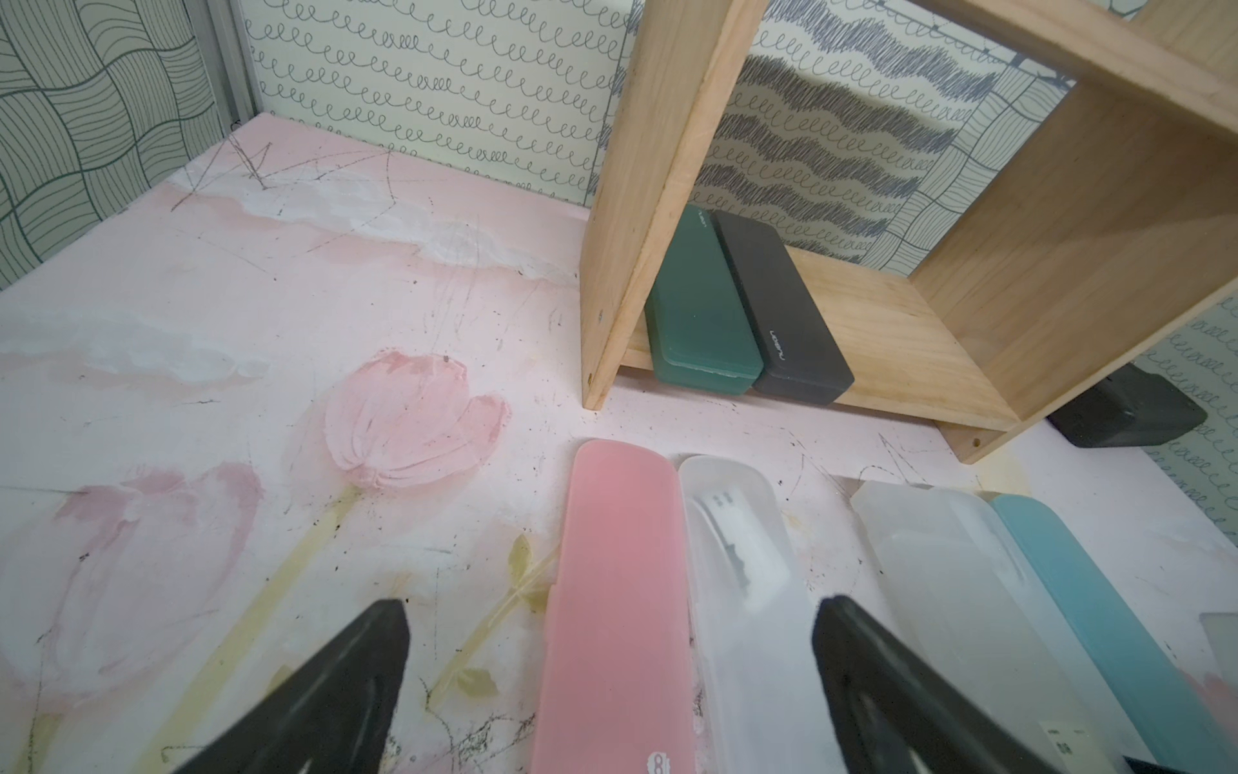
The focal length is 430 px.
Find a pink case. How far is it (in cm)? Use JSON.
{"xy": [616, 673], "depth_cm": 21.4}
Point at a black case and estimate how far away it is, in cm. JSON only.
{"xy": [806, 372], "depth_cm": 29.2}
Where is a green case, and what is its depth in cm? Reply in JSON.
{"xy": [703, 345], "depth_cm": 27.9}
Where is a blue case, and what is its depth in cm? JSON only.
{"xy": [1072, 582], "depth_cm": 34.4}
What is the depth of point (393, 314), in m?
0.34
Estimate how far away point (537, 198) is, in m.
0.52
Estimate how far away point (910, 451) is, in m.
0.42
